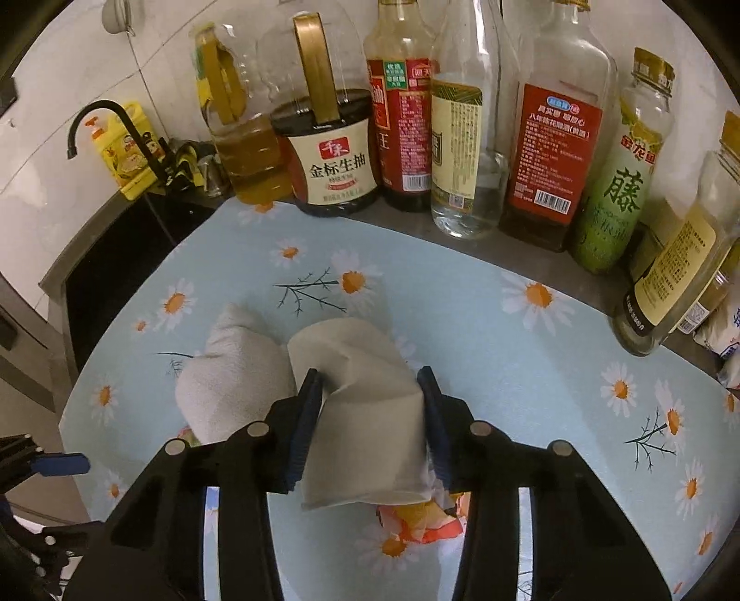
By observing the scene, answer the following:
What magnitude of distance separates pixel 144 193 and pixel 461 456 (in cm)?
77.6

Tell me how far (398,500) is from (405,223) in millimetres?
231

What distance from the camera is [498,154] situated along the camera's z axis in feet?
0.578

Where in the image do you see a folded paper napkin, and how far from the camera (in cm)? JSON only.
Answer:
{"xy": [366, 415], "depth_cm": 9.9}

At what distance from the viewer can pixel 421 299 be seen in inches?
8.24

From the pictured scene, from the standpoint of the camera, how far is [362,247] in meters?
0.250

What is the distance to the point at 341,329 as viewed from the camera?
125 mm

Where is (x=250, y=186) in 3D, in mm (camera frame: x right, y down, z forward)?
(-142, -148, 307)

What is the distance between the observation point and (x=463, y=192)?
0.640ft

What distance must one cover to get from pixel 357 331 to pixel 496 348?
0.354ft

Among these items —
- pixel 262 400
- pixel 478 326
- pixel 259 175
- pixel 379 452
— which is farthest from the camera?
pixel 259 175

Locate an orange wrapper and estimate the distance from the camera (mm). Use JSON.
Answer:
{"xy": [425, 522], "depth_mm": 91}

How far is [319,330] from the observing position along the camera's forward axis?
12.4 cm

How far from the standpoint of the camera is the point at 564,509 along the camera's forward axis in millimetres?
42

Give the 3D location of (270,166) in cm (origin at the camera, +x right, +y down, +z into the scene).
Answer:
(-11.1, -16.2, 28.7)

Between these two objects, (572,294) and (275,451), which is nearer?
(275,451)

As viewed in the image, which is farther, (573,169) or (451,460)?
(573,169)

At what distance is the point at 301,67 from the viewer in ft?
0.650

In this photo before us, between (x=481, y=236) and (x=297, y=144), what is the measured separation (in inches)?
7.17
